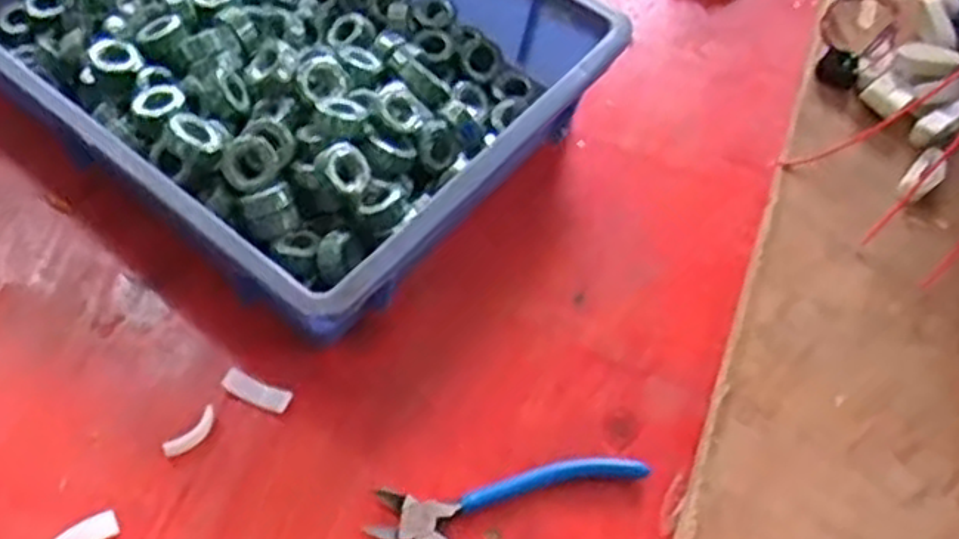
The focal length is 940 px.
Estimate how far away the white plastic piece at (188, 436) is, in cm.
51.9
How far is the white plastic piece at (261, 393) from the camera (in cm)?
53.2
